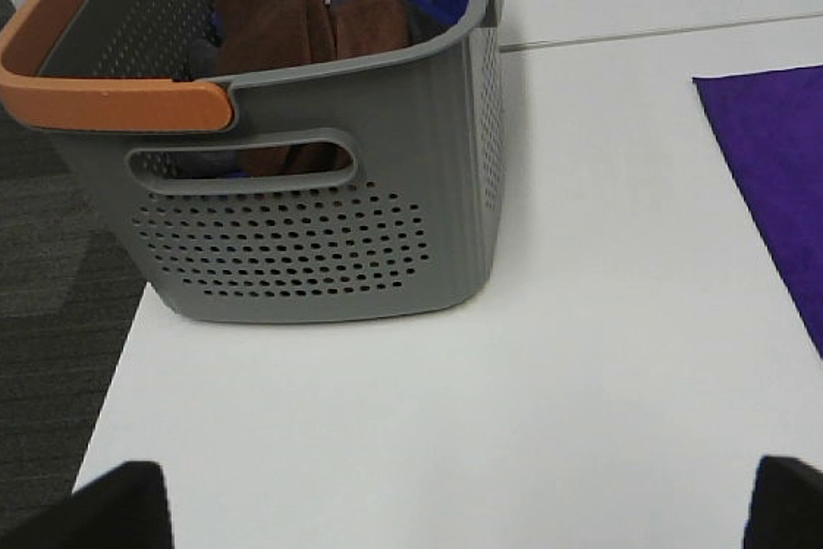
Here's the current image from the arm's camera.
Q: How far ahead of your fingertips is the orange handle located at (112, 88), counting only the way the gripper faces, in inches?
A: 10.2 inches
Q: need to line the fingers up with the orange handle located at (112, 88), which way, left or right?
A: left
